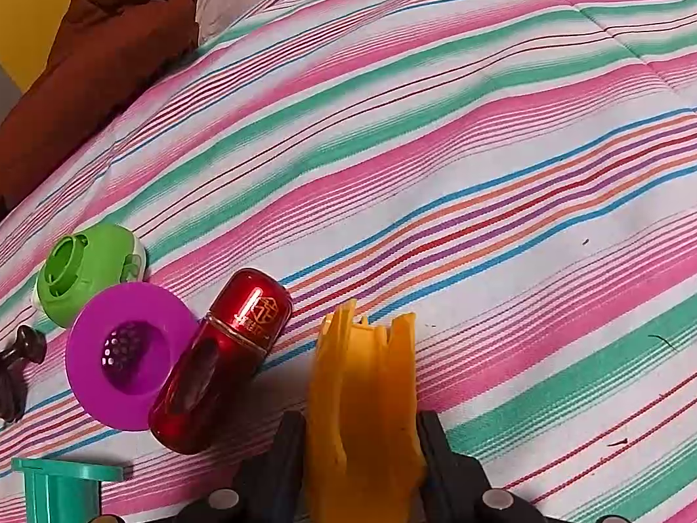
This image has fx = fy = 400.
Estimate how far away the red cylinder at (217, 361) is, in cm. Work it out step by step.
Actual size ≈ 2.4 cm
Edge pixels: (189, 344), (248, 380)
Size in the image = √((248 − 189)² + (380 − 344)²) = 69 px
Distance = focal length × actual size ÷ size in the image = 400 × 2.4 ÷ 69 = 13.9 cm
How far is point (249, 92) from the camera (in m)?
0.213
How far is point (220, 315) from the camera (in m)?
0.133
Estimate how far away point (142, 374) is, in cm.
14.3
